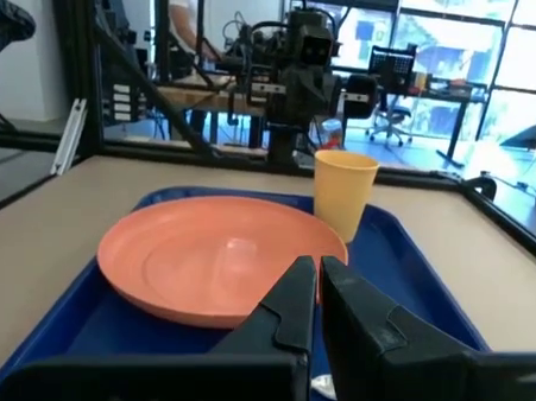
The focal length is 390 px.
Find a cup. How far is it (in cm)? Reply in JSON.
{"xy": [344, 167], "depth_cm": 47.1}
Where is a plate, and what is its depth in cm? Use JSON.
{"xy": [196, 255], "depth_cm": 44.2}
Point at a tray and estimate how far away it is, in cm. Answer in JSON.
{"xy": [84, 326], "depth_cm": 32.7}
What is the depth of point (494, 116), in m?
4.64
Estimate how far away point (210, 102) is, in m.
1.94
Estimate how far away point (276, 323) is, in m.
0.07
